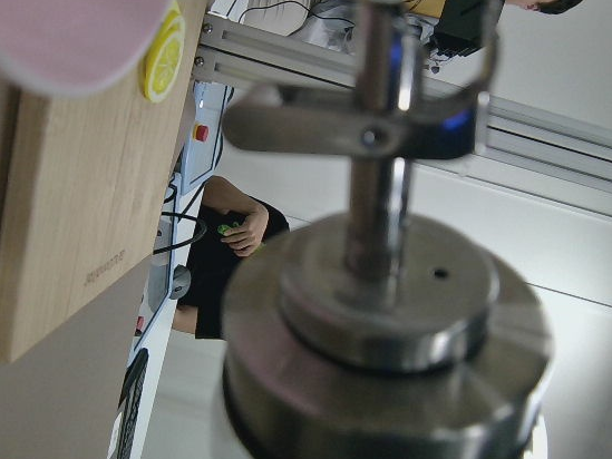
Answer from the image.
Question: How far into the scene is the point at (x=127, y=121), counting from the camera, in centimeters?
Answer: 36.8 cm.

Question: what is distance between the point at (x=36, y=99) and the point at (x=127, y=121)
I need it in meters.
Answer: 0.107 m.

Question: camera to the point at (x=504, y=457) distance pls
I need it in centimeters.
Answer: 12.3 cm.

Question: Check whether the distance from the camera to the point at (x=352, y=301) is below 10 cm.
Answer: Nope.

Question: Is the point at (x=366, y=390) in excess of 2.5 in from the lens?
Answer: Yep.

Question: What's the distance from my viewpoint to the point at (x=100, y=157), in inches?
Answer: 13.4 in.

